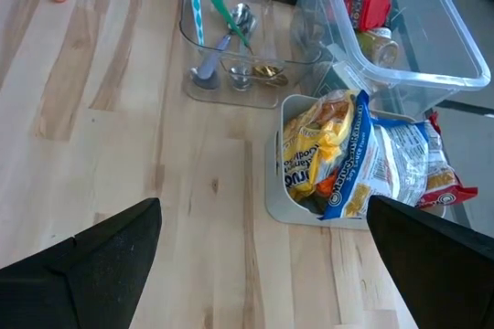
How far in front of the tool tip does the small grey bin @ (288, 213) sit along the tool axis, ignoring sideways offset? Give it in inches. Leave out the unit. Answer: 7.7
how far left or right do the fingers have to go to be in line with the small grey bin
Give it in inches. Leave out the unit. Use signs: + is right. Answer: +1.5
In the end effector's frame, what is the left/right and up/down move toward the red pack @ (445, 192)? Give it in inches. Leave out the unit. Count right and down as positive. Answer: +8.1, +3.4
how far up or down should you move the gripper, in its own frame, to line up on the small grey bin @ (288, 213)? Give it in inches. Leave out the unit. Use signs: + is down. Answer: +4.5
